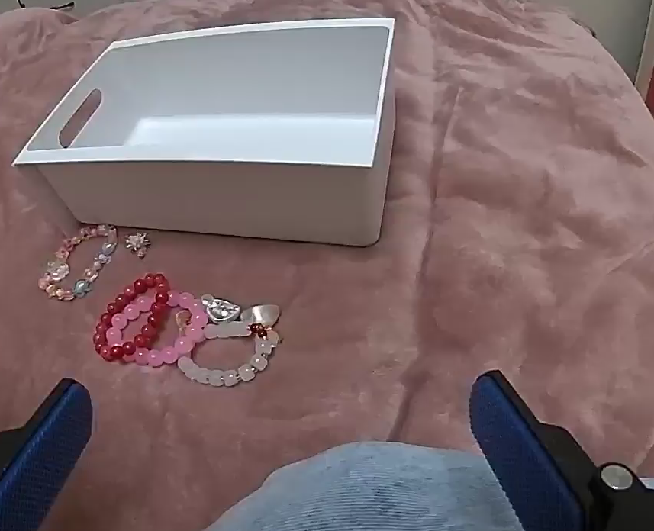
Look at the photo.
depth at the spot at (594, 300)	10 in
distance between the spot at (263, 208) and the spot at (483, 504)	10 in
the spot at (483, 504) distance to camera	5 in
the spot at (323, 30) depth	14 in
